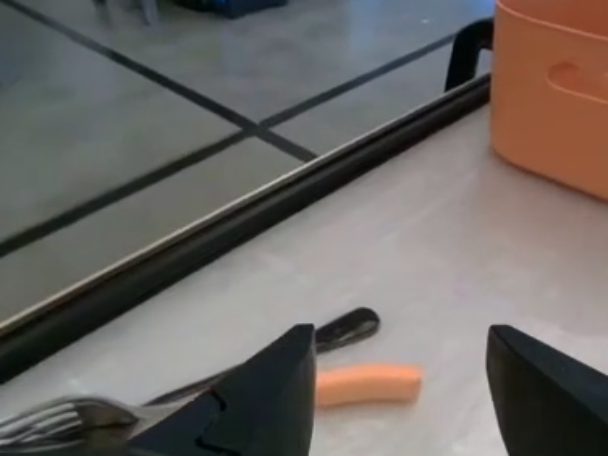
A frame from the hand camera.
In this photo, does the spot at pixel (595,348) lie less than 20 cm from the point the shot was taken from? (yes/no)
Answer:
no
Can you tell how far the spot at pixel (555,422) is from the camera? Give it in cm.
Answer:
That's 7.3 cm.
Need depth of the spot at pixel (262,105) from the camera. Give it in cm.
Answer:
About 239.3 cm.
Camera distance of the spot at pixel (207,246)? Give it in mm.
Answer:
It's about 355 mm away.
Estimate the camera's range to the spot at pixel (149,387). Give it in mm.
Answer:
The spot at pixel (149,387) sits about 283 mm away.
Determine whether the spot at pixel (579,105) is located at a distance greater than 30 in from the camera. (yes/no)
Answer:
no
